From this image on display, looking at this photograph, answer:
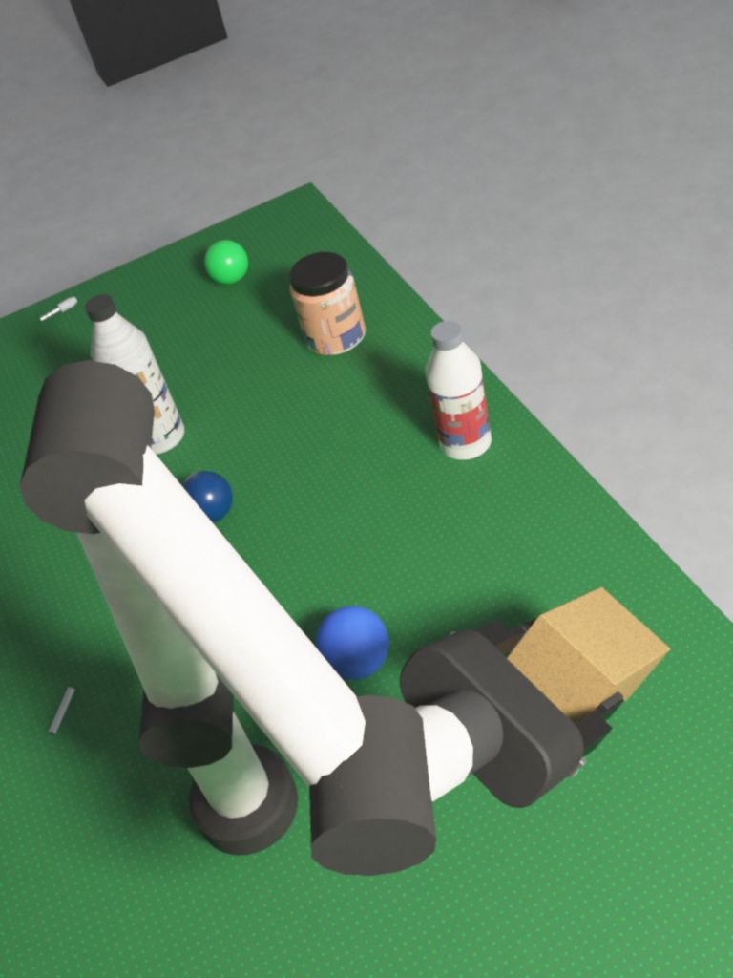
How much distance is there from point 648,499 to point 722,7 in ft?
5.881

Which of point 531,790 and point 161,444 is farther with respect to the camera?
point 161,444

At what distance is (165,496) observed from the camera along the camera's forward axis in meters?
0.613

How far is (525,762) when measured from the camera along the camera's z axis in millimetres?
686

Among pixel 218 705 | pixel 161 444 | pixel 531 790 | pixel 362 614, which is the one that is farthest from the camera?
pixel 161 444

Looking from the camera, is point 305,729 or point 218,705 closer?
point 305,729

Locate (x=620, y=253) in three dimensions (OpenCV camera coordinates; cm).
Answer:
(55.0, -50.9, 240.9)

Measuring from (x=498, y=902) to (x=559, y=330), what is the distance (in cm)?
158.0

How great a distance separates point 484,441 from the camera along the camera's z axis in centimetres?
118.1

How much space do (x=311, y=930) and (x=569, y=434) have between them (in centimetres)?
135.2

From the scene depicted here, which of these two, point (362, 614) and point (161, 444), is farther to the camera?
point (161, 444)

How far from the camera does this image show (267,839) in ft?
3.013

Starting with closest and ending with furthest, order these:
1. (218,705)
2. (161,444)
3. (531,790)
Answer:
(531,790), (218,705), (161,444)

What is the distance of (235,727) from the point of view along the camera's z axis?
85.7 cm

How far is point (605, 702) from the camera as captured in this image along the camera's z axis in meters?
0.789

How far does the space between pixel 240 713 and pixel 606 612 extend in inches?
14.17

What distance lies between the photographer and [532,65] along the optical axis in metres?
3.021

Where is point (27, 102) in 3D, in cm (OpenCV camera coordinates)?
(-105.0, -119.5, 344.5)

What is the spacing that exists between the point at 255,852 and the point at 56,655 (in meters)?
0.317

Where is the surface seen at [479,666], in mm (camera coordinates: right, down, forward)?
(73, 114, 718)

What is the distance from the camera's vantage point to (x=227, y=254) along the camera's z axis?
4.720ft

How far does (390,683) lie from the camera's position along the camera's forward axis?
3.336 feet

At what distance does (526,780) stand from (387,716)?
0.131 metres
